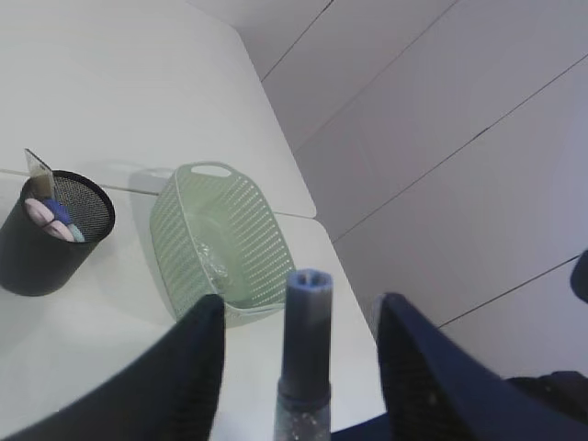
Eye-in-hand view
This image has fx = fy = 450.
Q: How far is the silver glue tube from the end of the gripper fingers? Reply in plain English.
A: Distance from the fingertips to the silver glue tube: 2.1 cm.
